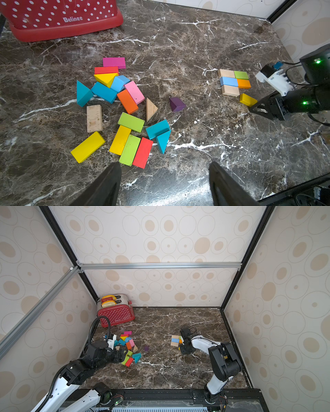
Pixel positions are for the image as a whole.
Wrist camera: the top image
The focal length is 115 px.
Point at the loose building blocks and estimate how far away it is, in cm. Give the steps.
Pixel: (131, 122)
Endpoints: (119, 117), (142, 126)
Span in the image = √((142 − 119)² + (126 − 117)²) = 25 px
Actual span ≈ 6.0 cm
Depth = focal length × actual span / span in the image = 115 × 6.0 / 25 = 27.6 cm
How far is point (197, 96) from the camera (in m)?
0.376
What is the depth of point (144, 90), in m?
0.340
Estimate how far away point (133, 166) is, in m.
0.271
